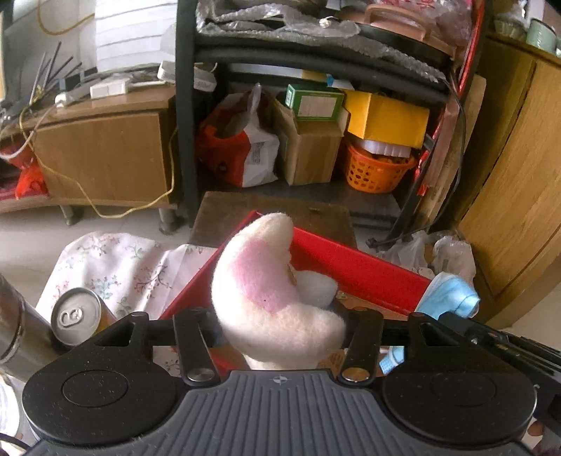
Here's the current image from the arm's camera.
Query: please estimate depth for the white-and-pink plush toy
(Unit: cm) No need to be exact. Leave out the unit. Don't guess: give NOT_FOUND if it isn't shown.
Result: 9
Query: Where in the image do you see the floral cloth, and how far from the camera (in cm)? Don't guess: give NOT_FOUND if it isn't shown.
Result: x=115, y=259, 31 cm
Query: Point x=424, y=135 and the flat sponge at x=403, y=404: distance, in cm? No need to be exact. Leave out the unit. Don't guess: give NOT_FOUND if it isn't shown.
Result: NOT_FOUND
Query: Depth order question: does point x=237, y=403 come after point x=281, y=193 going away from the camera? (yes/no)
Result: no
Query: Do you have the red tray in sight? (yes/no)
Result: yes
